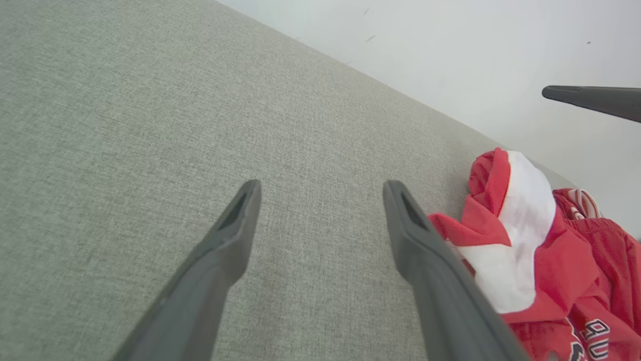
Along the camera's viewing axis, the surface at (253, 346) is 0.14 meters out.
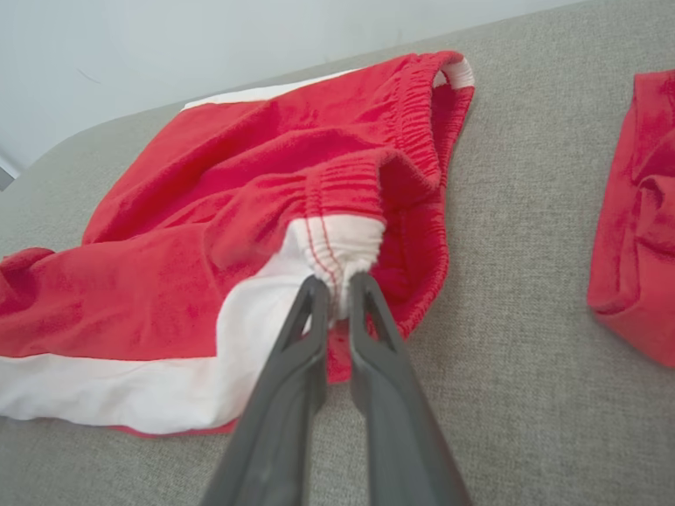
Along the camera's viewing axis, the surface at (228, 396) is 0.15 meters out.
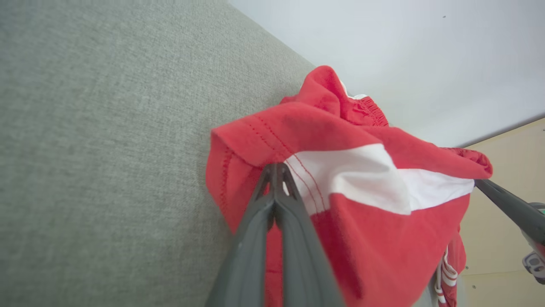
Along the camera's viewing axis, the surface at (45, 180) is 0.07 meters out.
